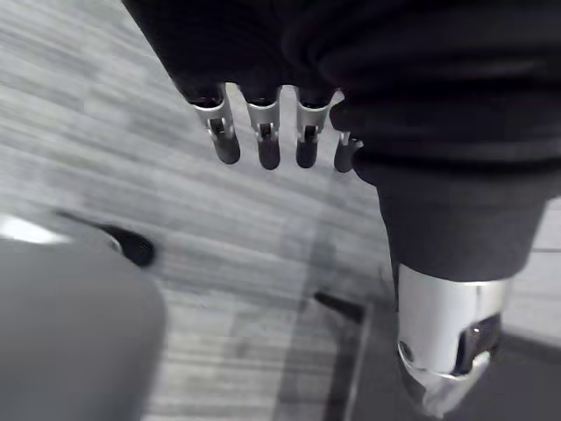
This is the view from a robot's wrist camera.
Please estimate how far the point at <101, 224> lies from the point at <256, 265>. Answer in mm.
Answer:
336 mm
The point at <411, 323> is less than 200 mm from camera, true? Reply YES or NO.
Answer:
YES
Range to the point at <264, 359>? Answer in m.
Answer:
0.64 m
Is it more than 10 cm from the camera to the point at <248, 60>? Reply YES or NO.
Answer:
NO
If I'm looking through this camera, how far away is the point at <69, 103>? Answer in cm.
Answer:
52 cm
